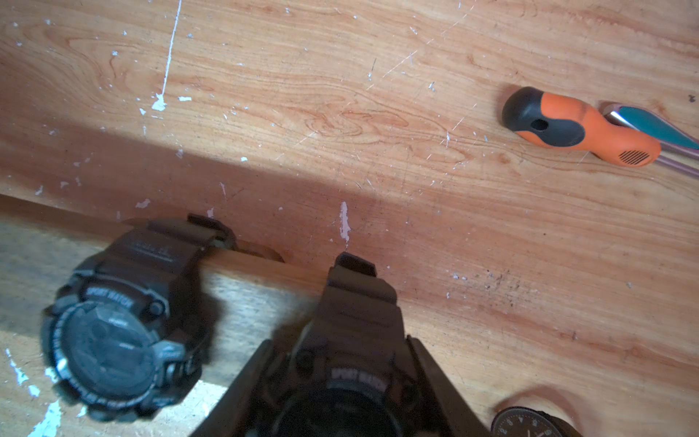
From the fingertips, the distance to the screwdriver near (554,120) comes to 198 mm.
The side offset from the fingertips to the black watch near (125,330) works out to 75 mm left.
Pointing the TCP at the black watch near (125,330) means moving it in the image up.
